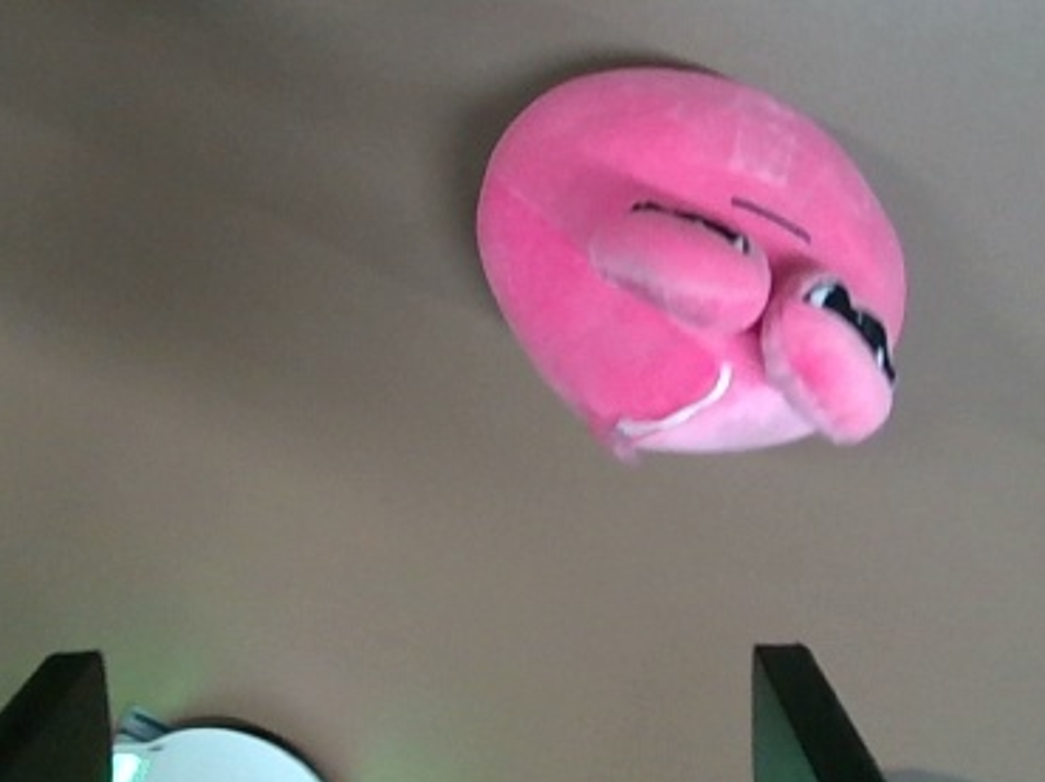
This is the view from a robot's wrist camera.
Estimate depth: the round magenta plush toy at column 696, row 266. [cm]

34.6

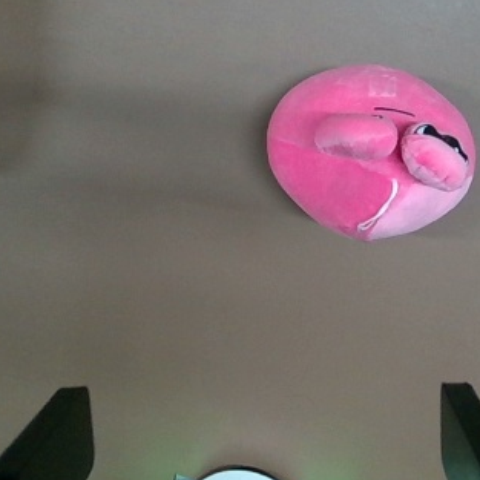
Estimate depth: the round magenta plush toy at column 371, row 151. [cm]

42.5

